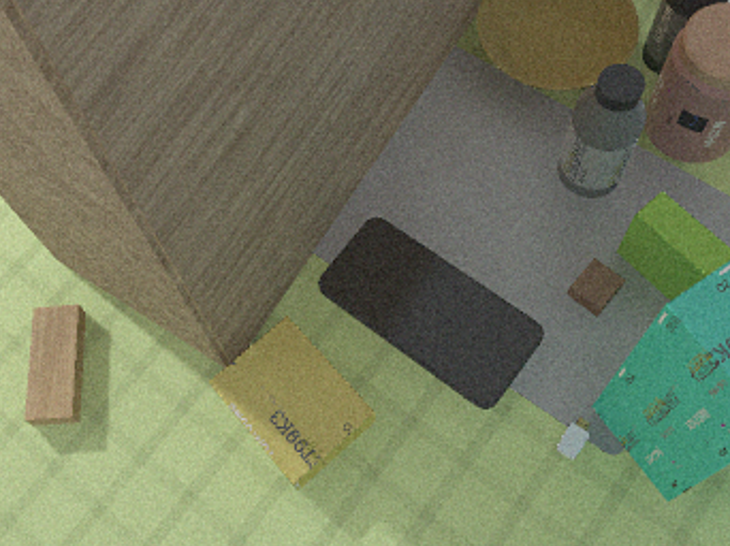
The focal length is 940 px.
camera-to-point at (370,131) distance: 69.7 cm.
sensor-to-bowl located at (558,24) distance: 78.5 cm.
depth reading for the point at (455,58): 78.1 cm.
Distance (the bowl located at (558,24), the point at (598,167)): 16.6 cm.
